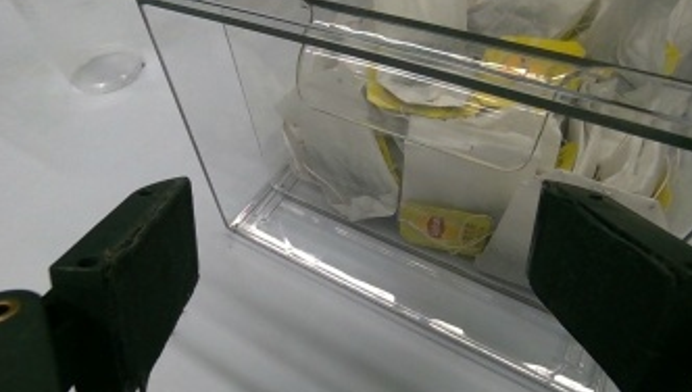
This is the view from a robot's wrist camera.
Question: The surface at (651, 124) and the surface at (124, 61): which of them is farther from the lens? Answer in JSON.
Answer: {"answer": "surface at (124, 61)"}

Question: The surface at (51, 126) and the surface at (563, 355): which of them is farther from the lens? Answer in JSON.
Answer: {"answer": "surface at (51, 126)"}

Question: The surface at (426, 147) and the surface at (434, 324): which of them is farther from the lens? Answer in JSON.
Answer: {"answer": "surface at (434, 324)"}

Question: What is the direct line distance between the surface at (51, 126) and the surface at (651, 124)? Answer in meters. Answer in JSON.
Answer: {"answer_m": 0.290}

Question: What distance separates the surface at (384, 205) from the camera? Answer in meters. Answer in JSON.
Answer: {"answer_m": 0.175}

